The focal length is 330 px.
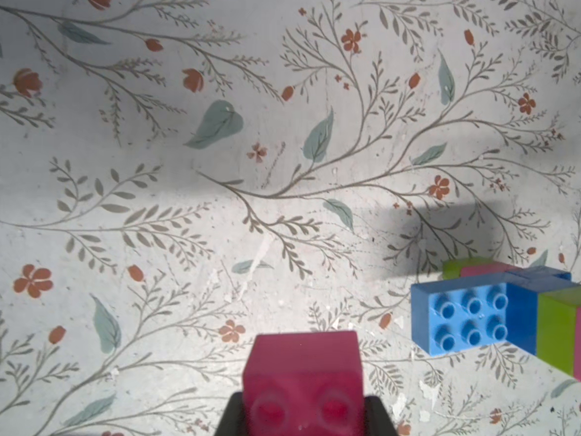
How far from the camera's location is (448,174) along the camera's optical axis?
0.727 ft

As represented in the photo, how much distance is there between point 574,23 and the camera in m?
0.230

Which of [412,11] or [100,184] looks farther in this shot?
[412,11]

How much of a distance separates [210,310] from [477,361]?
0.656 feet

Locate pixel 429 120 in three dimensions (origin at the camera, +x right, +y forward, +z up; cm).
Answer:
(9.5, 21.6, 6.1)

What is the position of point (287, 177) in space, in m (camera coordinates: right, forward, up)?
(-0.001, 0.203, 0.023)

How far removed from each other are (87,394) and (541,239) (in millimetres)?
321

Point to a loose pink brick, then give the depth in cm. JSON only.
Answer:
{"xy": [303, 389], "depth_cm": 8.3}

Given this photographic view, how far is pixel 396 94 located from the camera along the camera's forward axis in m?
0.211

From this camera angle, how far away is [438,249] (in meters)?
0.225

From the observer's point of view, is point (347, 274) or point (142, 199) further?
point (347, 274)

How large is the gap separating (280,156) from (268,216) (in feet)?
0.113

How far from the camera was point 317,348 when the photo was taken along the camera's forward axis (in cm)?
9.3

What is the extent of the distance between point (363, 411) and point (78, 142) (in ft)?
0.599

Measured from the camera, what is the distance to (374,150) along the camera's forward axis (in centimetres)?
21.2

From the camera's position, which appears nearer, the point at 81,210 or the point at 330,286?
the point at 81,210

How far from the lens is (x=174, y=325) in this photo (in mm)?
200

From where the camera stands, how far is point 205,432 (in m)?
0.207
